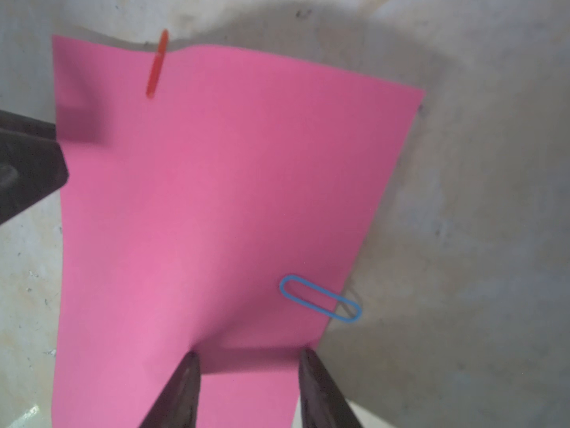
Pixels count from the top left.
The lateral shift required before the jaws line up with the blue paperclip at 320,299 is 0.022 metres right.
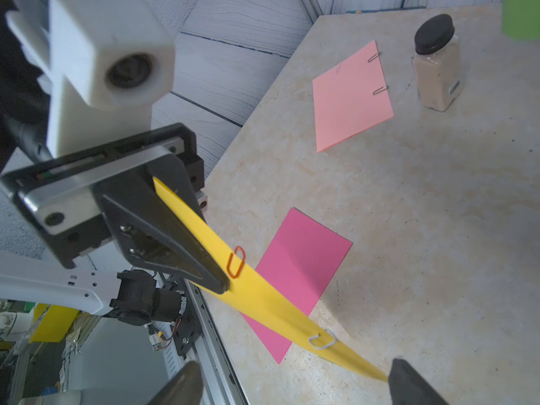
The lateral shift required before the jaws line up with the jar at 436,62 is 0.168 metres right.
